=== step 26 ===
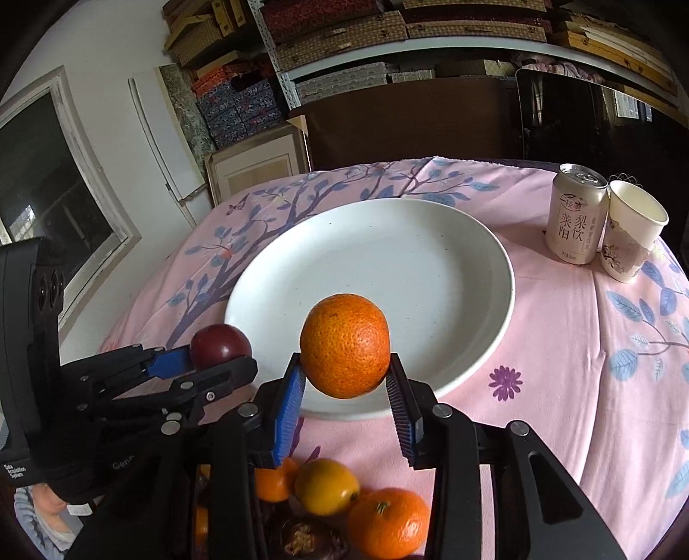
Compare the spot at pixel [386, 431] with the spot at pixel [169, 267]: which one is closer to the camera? the spot at pixel [386, 431]
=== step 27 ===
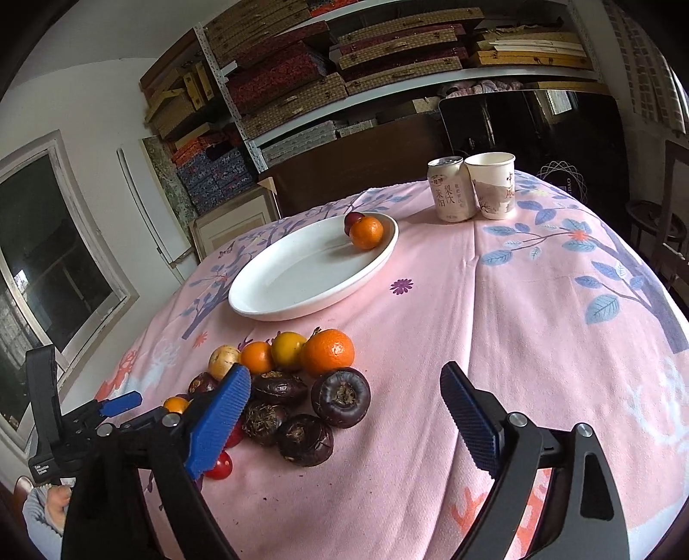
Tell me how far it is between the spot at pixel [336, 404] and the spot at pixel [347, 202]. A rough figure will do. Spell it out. fifty-two centimetres
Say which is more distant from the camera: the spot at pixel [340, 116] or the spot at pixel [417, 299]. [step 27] the spot at pixel [340, 116]
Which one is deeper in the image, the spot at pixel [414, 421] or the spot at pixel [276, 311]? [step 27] the spot at pixel [276, 311]
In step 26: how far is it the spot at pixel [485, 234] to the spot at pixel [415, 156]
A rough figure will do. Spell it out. eighty-six centimetres
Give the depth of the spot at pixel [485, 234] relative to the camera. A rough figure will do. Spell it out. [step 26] twenty-two centimetres
